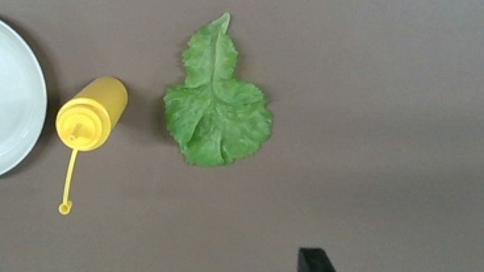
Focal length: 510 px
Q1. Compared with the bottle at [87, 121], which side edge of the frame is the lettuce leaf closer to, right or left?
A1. right

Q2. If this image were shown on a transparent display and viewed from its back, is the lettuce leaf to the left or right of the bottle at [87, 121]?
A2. left

